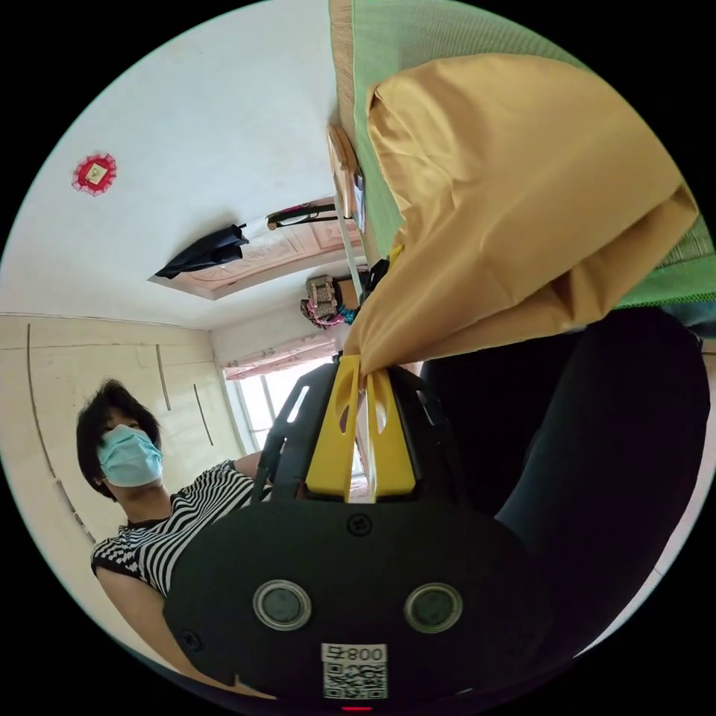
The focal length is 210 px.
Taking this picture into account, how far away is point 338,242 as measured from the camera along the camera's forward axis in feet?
6.862

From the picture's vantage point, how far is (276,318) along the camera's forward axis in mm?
3461

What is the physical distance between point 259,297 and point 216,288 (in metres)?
0.672

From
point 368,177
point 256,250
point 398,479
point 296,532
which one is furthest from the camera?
point 256,250

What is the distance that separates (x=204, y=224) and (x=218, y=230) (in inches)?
5.07

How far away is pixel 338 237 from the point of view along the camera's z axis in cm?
197.9

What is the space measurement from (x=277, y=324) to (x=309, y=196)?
2609 mm

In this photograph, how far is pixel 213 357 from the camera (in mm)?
3467

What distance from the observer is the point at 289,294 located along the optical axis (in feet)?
9.984

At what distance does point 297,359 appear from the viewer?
3543mm

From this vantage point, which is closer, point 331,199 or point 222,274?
point 331,199

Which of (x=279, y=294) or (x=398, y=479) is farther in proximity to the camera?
(x=279, y=294)

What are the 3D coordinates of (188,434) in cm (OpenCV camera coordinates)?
(-282.4, 116.0, 259.5)

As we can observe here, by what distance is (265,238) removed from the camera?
1600mm

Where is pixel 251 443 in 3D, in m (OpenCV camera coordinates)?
(-2.286, 1.670, 3.828)

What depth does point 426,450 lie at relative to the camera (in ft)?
0.226

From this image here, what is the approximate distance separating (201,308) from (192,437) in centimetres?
209.5

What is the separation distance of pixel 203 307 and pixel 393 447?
11.046 feet

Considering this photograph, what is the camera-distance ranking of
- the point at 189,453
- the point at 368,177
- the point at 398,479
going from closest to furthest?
the point at 398,479
the point at 368,177
the point at 189,453

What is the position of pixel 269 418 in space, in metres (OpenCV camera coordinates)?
(-1.819, 1.101, 3.835)

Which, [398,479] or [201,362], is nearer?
[398,479]

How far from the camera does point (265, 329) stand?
3.462 meters

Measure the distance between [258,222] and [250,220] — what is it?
0.390ft
